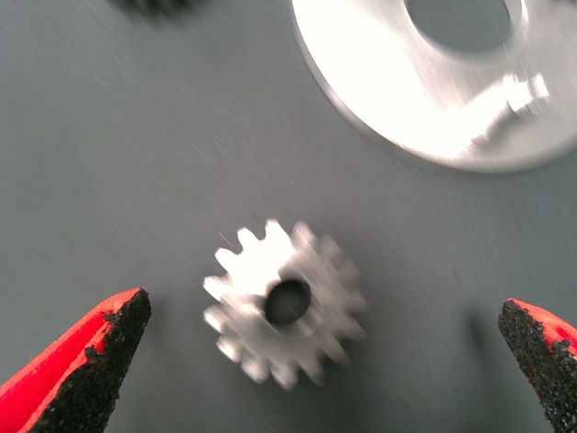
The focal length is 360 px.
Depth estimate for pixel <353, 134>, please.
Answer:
13.0 centimetres
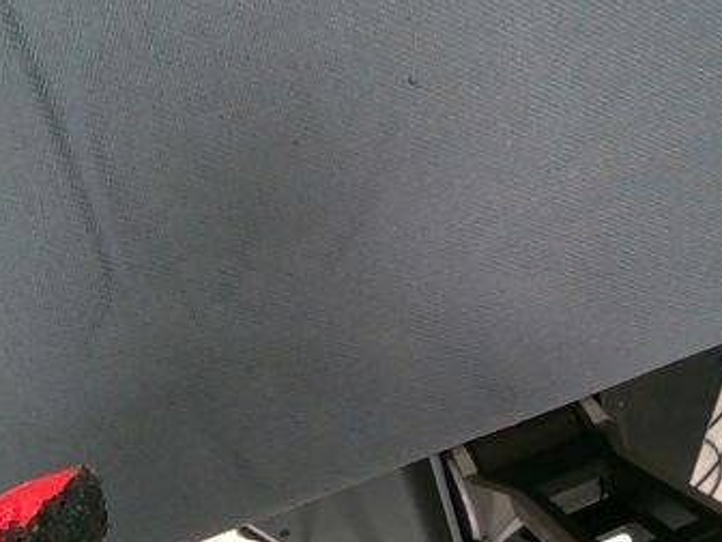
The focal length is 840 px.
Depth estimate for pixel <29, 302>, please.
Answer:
17.1 centimetres
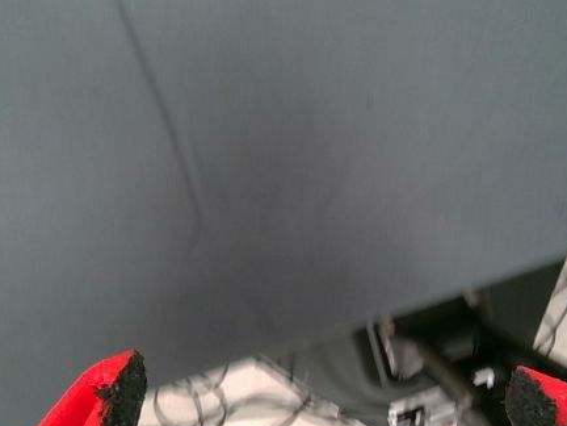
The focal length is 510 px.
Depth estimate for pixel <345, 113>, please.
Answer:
18.2 centimetres
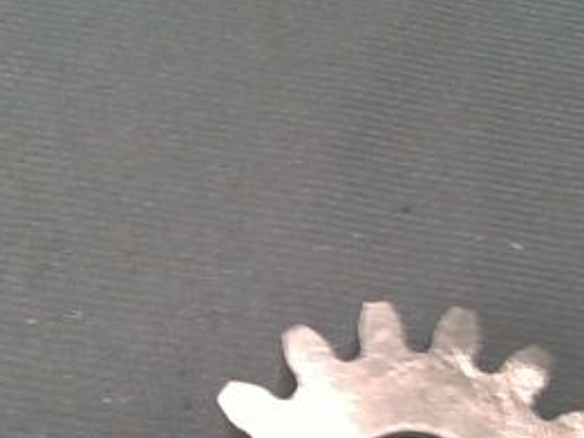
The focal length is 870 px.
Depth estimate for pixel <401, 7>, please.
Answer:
12.4 centimetres
